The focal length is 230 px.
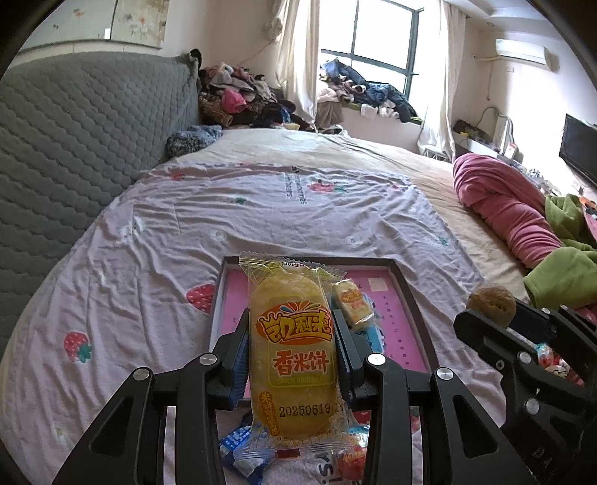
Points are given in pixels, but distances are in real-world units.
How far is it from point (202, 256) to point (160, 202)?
0.864 feet

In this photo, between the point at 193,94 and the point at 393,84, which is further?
the point at 393,84

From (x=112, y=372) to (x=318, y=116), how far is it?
2.593 meters

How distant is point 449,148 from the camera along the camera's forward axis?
2.036 meters

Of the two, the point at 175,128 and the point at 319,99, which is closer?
the point at 175,128

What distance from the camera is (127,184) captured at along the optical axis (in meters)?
0.655

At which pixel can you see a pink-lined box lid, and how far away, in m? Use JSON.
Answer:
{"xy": [399, 321], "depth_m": 0.333}

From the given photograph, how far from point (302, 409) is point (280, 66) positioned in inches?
101.26

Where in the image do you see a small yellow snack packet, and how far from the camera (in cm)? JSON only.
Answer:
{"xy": [353, 300], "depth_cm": 32.8}

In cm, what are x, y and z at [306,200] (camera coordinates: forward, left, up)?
(58.3, -2.9, 14.2)

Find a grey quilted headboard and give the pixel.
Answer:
(75, 149)

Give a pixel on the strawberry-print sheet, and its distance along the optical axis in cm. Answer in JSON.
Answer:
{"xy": [149, 261], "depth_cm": 37.5}

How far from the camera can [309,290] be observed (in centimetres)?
11.0

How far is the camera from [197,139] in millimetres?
929

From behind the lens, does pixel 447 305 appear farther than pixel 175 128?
No

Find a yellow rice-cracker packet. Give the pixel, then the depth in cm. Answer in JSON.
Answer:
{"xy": [293, 358], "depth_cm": 8.8}

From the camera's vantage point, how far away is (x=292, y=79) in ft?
5.906

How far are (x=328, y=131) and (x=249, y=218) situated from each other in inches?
76.97

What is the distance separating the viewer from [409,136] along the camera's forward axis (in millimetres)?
2383

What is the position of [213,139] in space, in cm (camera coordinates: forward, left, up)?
(105.8, 43.4, 61.7)

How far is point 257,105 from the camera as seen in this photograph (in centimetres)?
144.0

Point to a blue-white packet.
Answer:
(243, 448)

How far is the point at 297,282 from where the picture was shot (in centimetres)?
11.2
